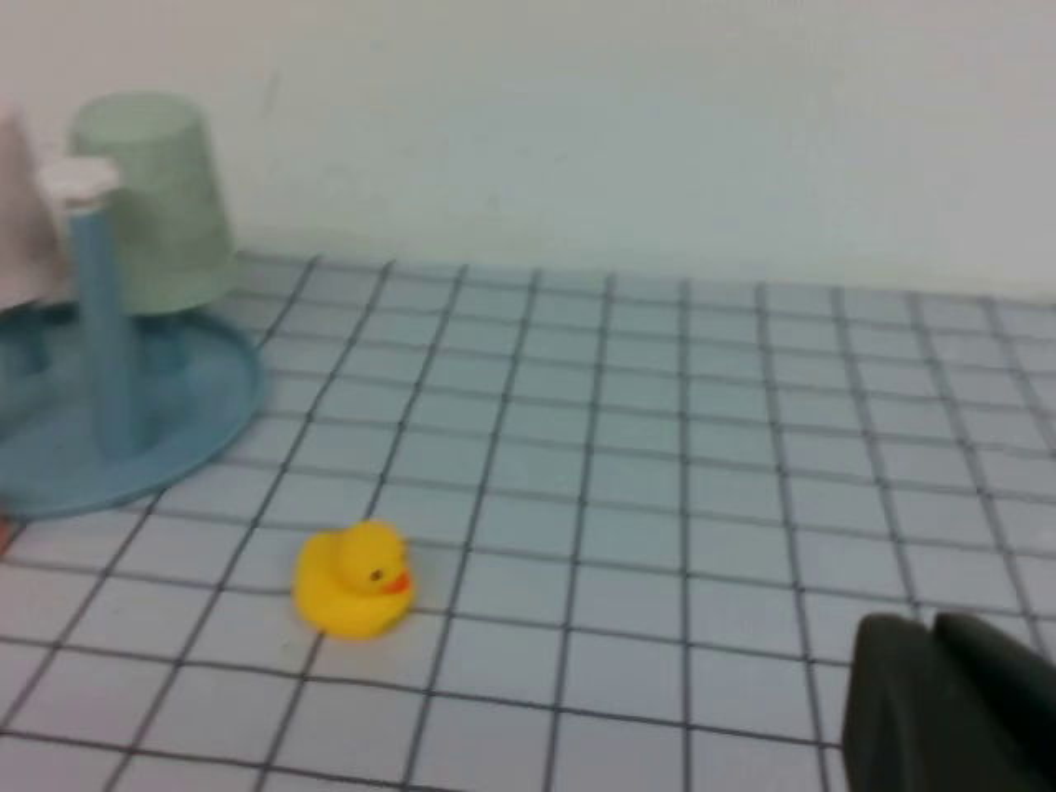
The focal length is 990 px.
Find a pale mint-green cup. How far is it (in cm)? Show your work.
Location: (174, 243)
Edges: (127, 94), (181, 308)
Size in pixels = √((181 − 127)² + (308 − 94)²) = 221 px
Physical size ≈ 9.1 cm
Depth = focal length × physical size / size in pixels = 990 × 9.1 / 221 = 40.8 cm
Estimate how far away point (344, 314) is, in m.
0.55
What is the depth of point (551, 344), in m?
0.54
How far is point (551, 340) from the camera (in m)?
0.55
